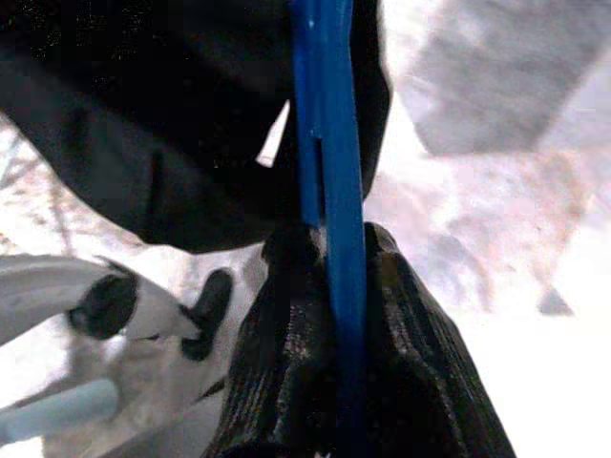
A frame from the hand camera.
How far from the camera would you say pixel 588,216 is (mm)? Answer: Depth: 665 millimeters.
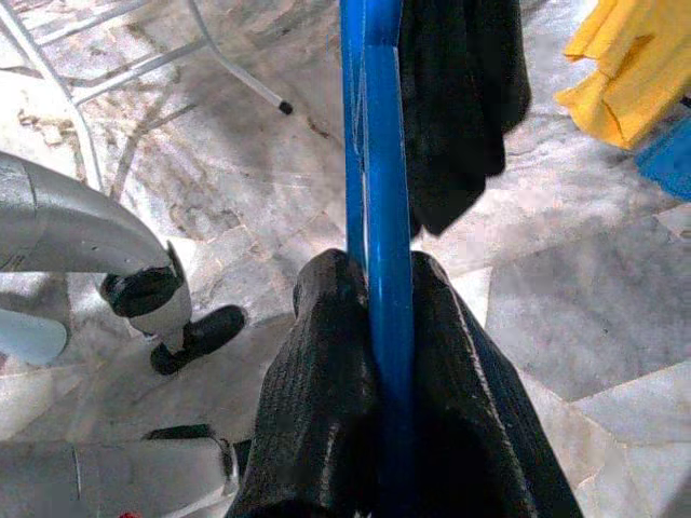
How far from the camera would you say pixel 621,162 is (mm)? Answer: Depth: 998 millimeters.
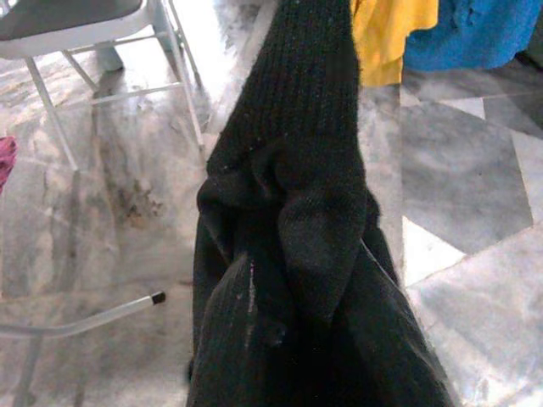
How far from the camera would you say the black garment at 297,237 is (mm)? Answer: Depth: 62 millimeters.
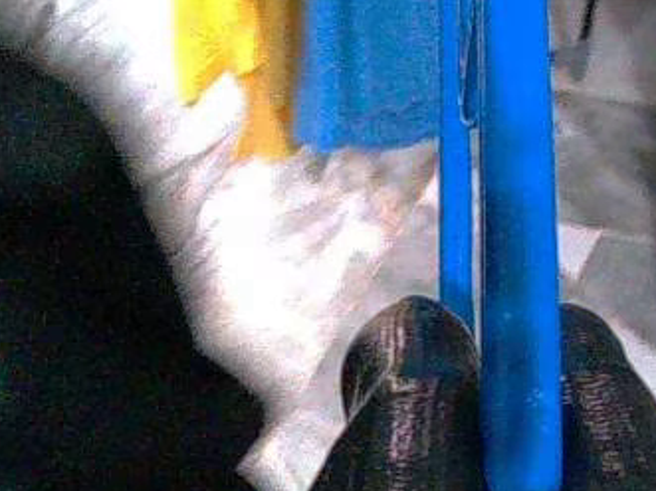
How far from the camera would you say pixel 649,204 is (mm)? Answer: Depth: 1038 millimeters.
